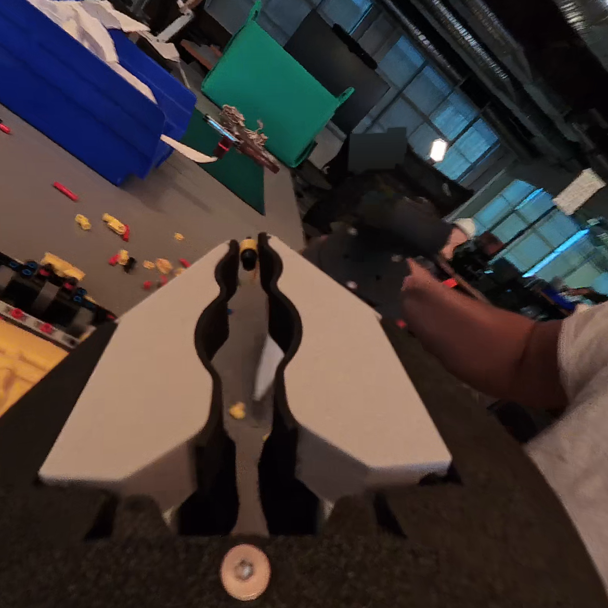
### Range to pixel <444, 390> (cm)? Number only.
8.3

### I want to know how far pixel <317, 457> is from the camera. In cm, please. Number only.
7.2

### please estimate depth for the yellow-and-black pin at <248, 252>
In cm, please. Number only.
13.5

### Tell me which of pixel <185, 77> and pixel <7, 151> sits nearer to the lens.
pixel <7, 151>

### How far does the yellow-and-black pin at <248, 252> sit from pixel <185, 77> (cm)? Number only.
142.2

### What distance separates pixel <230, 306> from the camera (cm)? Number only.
43.5

